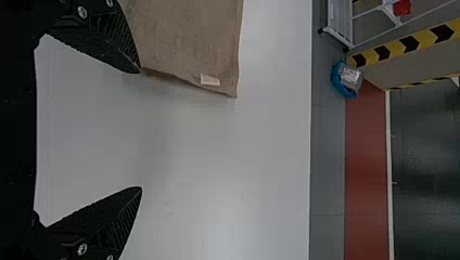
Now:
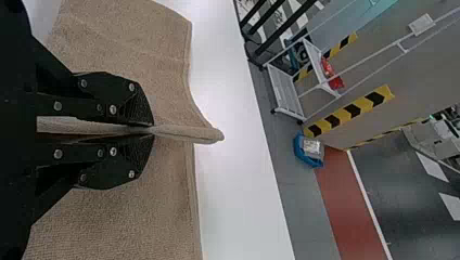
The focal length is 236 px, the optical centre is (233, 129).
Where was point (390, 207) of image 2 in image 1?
[409, 154]
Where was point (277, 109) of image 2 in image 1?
[325, 29]
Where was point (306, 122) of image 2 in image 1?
[352, 50]
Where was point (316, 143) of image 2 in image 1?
[356, 73]
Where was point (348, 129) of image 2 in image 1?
[397, 65]
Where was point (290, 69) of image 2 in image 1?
out of view
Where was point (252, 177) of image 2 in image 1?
[293, 39]
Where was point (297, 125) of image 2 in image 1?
[342, 51]
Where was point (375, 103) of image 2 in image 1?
[439, 39]
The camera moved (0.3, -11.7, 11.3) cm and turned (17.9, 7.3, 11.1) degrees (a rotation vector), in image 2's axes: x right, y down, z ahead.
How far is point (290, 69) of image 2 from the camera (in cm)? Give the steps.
Same point in image 1: out of view, so can't triangulate
Depth by eye ≈ 271.7 cm
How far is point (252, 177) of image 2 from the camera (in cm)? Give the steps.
Same point in image 1: (293, 39)
Lens distortion: small
With the camera's turn undone = (293, 39) rotated by (-17.9, -7.3, -11.1) degrees = (249, 111)
Shift in y = 111 - 177 = -66 px
Pixels from centre = 111 - 129 = -18 px
Depth = (focal length * move down - pixels from centre * move ahead) / shift = (236 * (-11.7) - (-18) * 11.3) / (-66) = (-2761.2 - (-203.4)) / (-66) = -2557.8 / (-66) = 38.8 cm
